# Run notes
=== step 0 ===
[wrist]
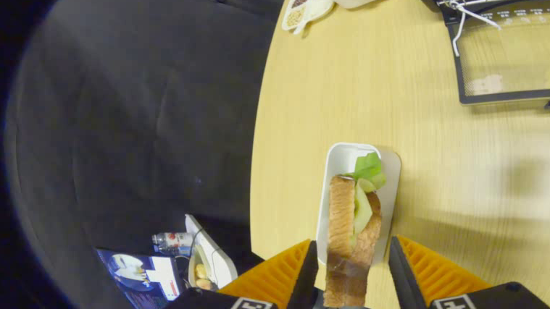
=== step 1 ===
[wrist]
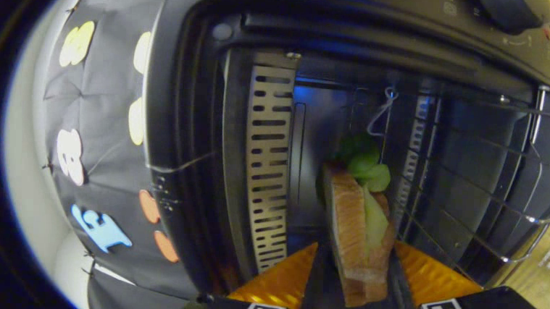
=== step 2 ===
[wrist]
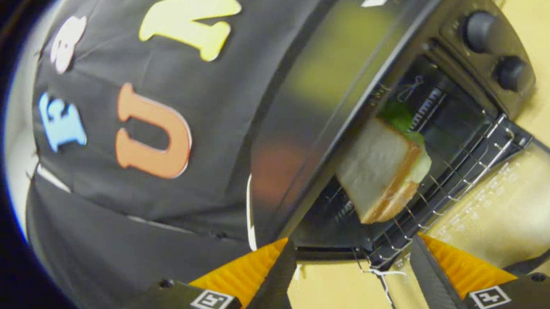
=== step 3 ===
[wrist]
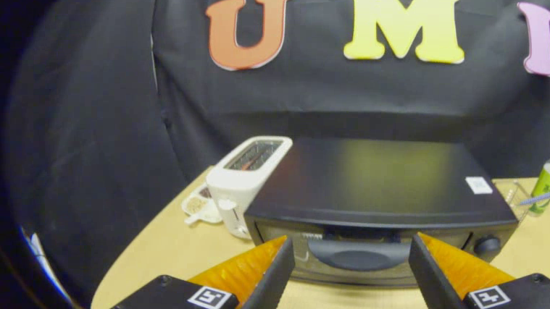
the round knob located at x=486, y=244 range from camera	16 cm.
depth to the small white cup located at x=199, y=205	56 cm.
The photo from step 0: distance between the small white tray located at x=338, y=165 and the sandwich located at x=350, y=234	13 cm.
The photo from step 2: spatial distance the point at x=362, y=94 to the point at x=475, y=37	9 cm.
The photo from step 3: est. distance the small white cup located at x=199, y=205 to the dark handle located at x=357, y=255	46 cm.
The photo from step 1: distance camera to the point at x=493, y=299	4 cm.
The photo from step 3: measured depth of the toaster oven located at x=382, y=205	23 cm.
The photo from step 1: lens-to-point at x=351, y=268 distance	10 cm.
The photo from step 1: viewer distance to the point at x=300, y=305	7 cm.
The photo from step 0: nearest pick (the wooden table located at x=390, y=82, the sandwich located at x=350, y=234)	The sandwich.
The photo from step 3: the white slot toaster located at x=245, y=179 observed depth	38 cm.
